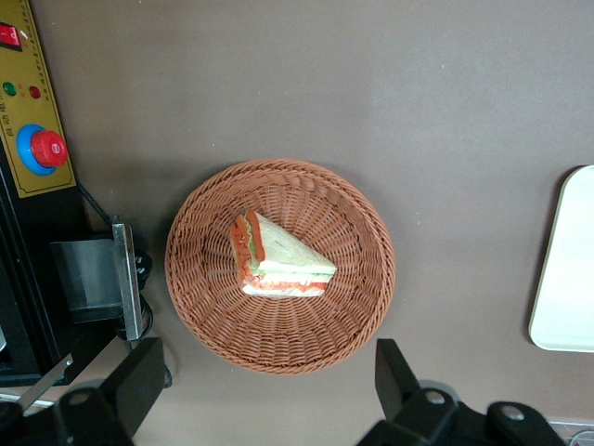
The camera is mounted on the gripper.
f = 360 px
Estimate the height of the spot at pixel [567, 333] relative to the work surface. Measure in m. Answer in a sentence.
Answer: It's 0.00 m up.
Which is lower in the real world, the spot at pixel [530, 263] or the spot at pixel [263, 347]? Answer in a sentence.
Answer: The spot at pixel [530, 263] is lower.
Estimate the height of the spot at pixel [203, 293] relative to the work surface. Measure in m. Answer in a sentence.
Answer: It's 0.02 m up.
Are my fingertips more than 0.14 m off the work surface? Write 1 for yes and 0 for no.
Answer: 1
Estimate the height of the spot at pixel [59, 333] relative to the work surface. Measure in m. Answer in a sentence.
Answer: It's 0.11 m up.
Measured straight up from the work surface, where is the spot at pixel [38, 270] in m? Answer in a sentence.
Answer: Its height is 0.11 m.
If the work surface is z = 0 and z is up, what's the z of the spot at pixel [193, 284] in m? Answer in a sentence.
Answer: It's 0.03 m up.
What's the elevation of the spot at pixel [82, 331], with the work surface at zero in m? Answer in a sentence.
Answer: Its height is 0.08 m.
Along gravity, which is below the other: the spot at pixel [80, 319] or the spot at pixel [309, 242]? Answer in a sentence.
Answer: It's the spot at pixel [309, 242].
